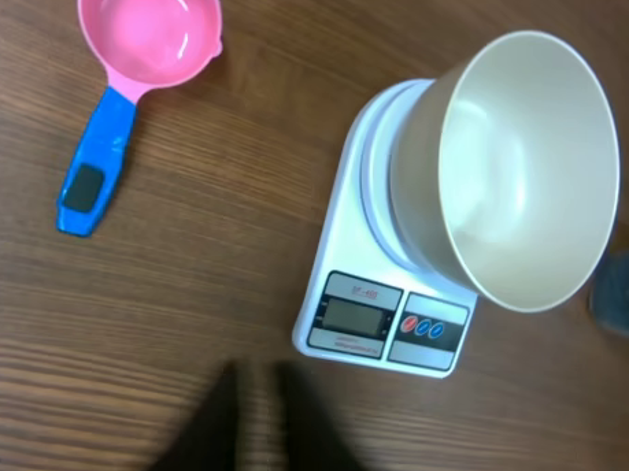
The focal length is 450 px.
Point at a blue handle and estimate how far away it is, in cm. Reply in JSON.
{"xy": [95, 169], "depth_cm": 24.1}
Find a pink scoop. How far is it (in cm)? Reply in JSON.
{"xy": [150, 19], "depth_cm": 26.1}
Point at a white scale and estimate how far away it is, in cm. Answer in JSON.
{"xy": [384, 319], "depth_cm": 32.5}
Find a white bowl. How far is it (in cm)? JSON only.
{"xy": [506, 166], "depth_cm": 33.3}
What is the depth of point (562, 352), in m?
0.45
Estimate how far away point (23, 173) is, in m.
0.24
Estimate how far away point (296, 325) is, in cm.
30.4
